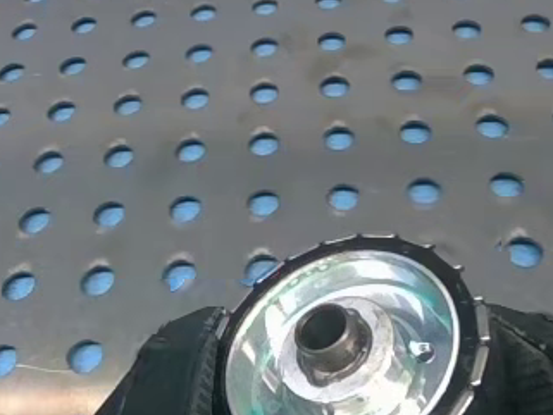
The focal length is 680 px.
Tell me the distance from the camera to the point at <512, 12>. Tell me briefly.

Somewhere near 17.1cm.

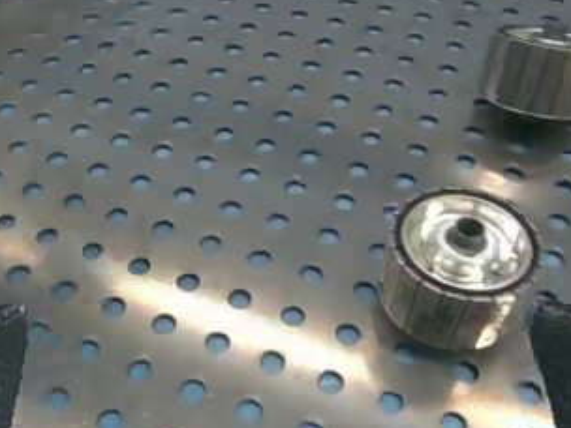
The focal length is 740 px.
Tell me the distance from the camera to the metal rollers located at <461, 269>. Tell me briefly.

Somewhere near 19.2cm.

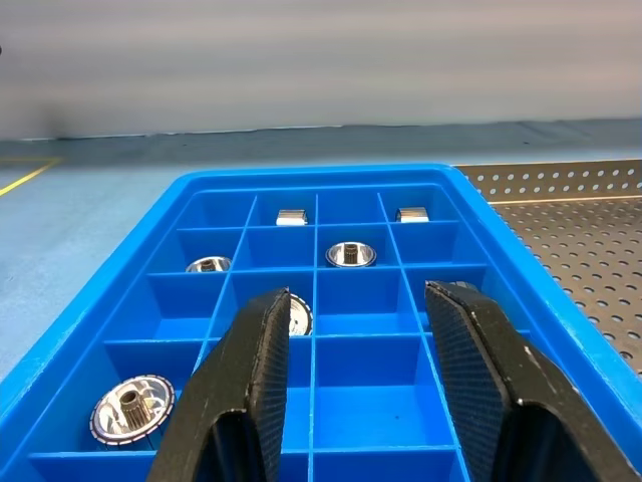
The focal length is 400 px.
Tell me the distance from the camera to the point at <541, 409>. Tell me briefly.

Somewhere near 6.1cm.

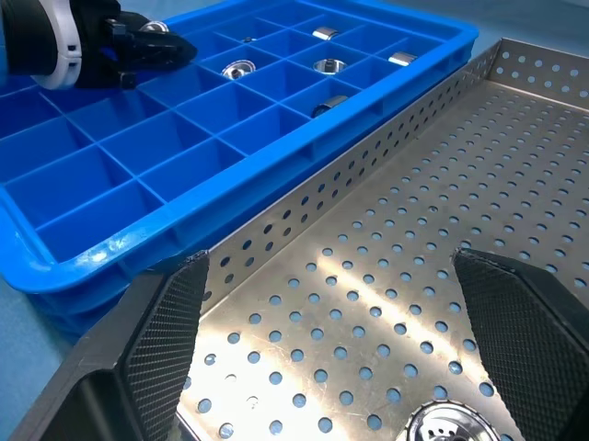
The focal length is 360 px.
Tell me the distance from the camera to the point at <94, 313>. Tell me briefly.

Somewhere near 15.6cm.

